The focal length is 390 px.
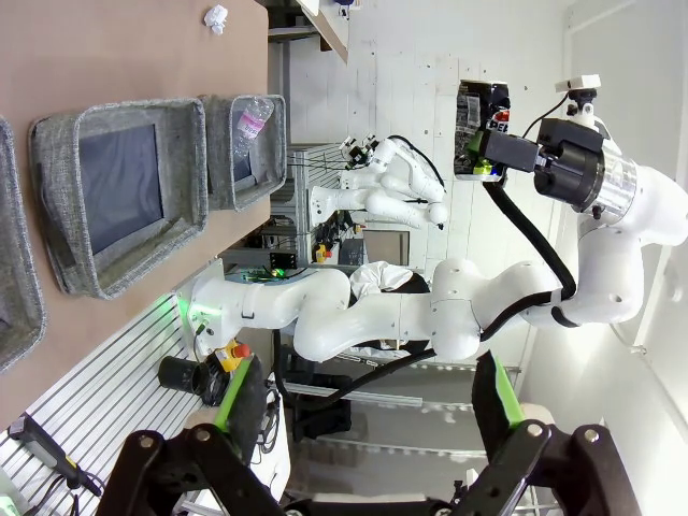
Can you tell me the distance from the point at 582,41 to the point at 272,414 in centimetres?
329.9

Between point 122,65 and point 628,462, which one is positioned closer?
point 122,65

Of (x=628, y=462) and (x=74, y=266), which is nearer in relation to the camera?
(x=74, y=266)

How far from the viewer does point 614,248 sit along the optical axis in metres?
0.39

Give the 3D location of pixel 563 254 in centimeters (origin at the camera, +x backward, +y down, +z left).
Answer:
(-296.4, -8.2, -184.4)

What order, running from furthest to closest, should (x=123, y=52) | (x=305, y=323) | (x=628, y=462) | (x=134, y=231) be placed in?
(x=628, y=462) → (x=305, y=323) → (x=134, y=231) → (x=123, y=52)

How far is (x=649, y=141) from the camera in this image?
1.65m

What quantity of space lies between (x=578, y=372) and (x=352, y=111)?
9.281 feet

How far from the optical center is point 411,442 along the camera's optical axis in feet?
10.44

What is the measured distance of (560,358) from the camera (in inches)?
113.88

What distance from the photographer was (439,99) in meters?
3.04

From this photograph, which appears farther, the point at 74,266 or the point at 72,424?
the point at 72,424

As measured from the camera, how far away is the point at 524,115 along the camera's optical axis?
114.80 inches

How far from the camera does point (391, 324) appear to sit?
81.5 cm

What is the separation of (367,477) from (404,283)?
1917mm

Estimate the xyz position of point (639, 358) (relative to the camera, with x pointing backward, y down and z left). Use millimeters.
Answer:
(-1731, 539, -1665)

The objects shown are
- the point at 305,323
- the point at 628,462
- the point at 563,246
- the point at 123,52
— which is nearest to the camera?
the point at 123,52

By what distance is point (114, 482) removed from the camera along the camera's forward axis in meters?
0.08

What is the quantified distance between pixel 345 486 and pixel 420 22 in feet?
12.87

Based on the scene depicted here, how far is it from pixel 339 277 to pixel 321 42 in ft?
8.68

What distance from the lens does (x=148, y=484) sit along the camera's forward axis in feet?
0.27

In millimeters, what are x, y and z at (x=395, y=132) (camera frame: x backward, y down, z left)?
(-3214, -1127, -417)

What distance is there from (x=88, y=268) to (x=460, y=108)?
43.1 cm
